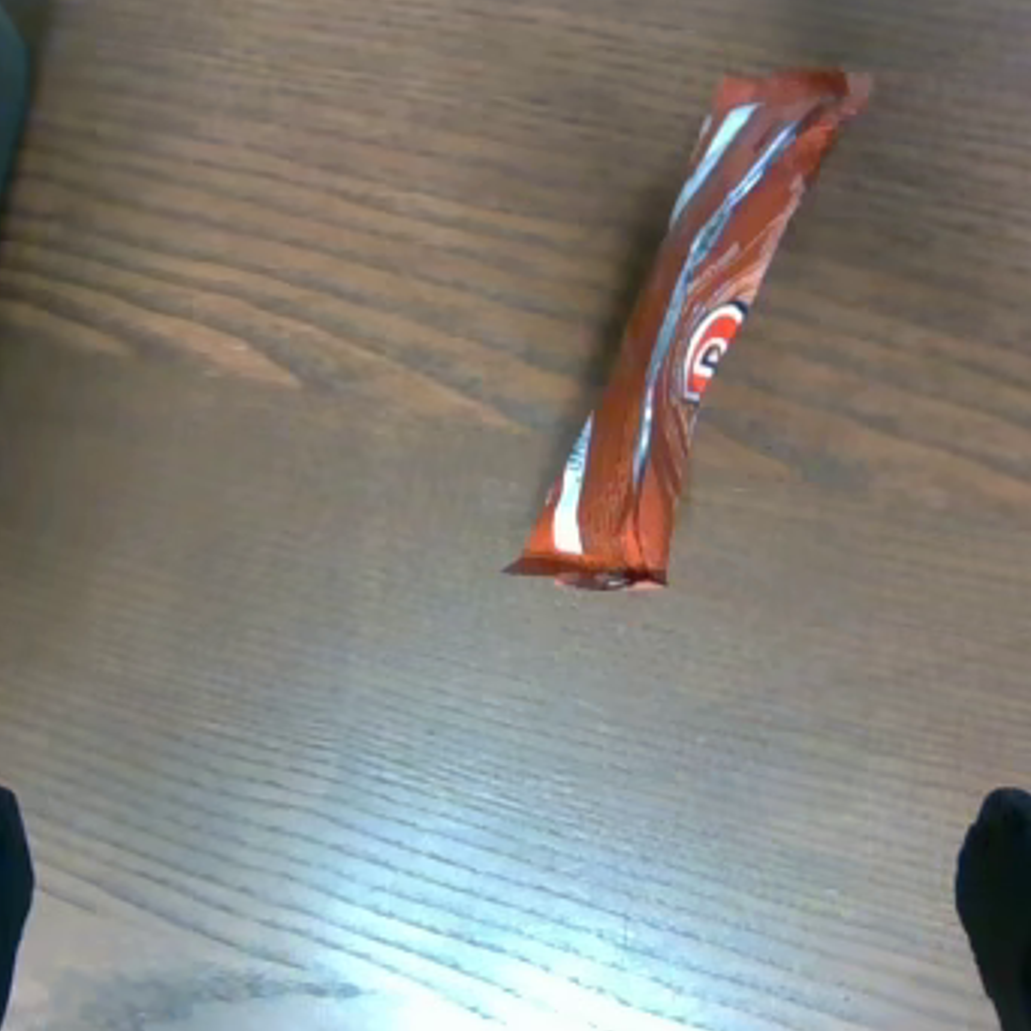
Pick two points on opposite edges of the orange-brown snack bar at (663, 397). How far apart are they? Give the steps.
True size ≈ 17.2 cm
Endpoints: (582, 585), (805, 71)
Size in the image = √((805 - 582)² + (585 - 71)²) = 560 px
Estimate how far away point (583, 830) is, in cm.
30.5
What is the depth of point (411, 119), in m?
0.332
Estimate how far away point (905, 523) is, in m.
0.301
